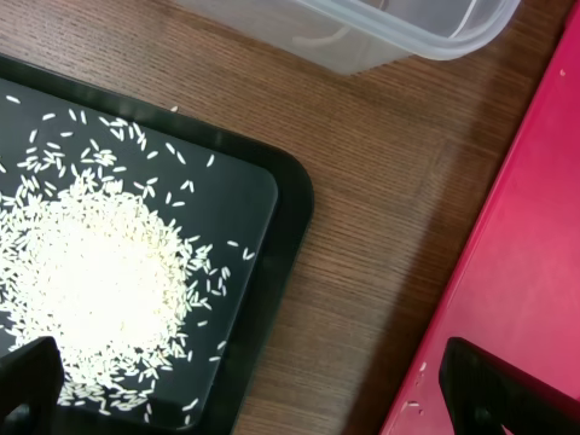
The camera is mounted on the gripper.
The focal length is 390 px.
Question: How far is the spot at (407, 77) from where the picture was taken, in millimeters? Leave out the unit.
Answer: 221

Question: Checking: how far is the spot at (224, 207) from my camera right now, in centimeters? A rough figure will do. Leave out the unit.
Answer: 21

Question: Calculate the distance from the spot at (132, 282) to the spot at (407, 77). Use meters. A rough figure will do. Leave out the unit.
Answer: 0.19

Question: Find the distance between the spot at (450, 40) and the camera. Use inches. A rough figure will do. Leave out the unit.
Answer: 5

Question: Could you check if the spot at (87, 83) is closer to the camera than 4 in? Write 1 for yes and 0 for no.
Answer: 0

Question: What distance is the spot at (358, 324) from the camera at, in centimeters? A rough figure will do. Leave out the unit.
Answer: 24

